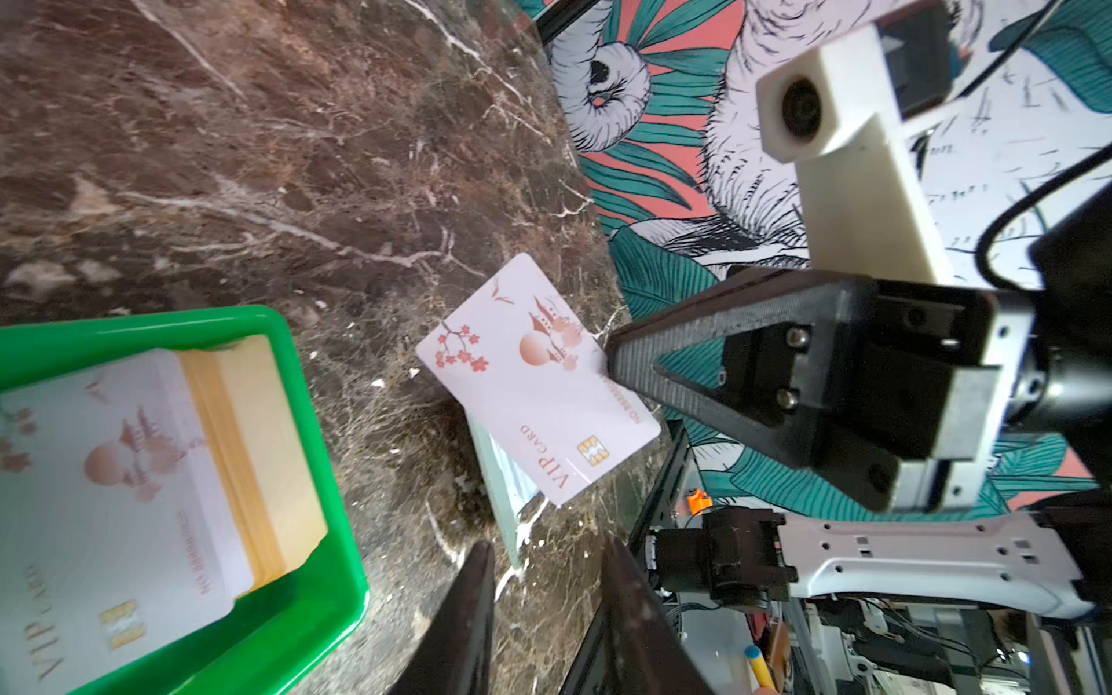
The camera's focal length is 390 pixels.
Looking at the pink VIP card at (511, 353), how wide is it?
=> 0.054 m
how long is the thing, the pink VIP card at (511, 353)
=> 0.084 m
